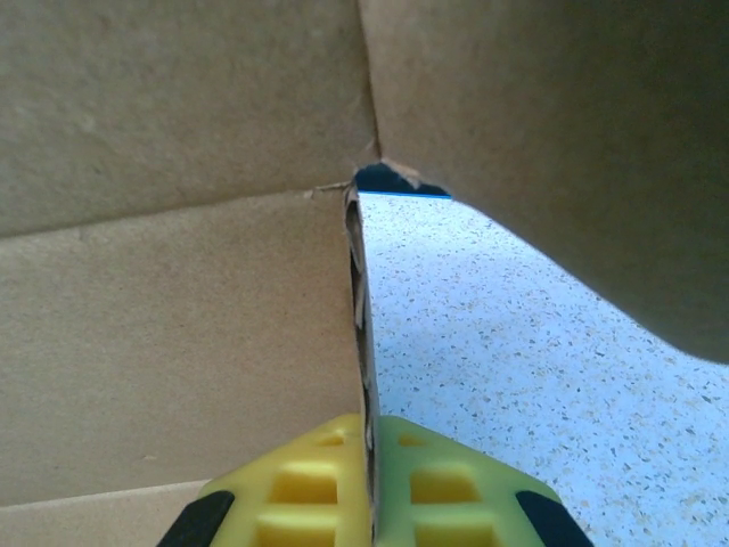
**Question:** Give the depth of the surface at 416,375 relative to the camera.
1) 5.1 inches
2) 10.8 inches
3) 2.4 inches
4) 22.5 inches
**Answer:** 2)

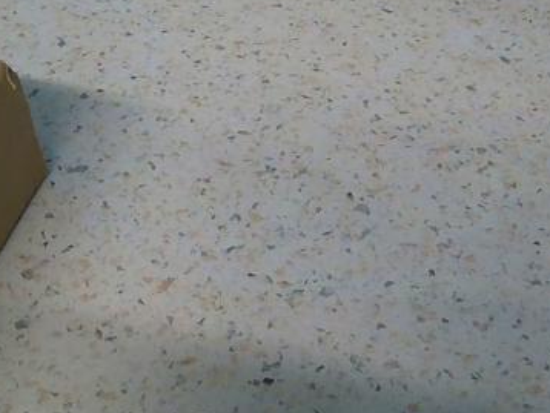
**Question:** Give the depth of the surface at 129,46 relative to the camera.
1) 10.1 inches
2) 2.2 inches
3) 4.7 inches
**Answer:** 1)

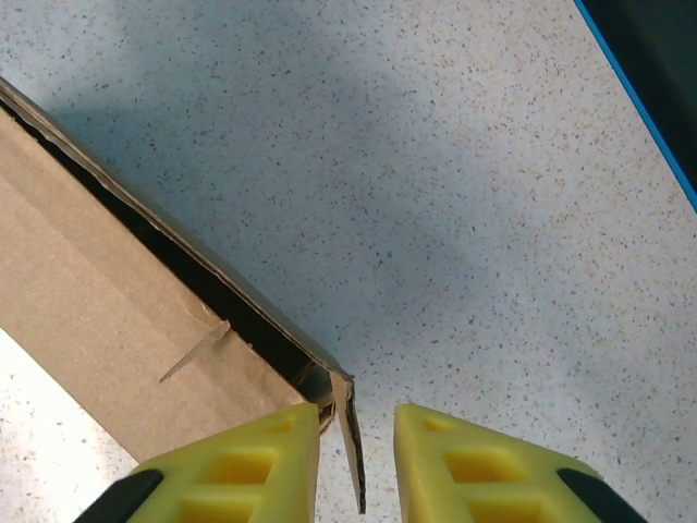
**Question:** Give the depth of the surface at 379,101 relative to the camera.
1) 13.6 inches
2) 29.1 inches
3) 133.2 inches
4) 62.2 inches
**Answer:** 1)

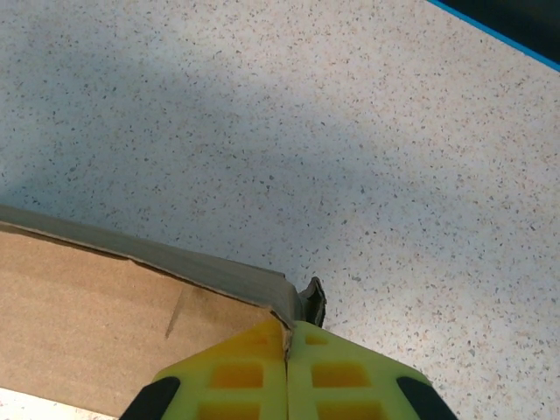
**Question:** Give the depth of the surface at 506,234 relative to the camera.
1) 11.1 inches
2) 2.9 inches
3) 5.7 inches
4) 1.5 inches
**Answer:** 1)

